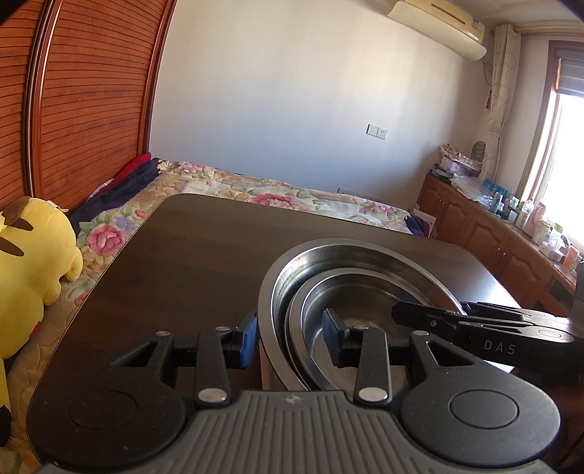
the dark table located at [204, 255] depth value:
33 cm
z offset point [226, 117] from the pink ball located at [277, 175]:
not in frame
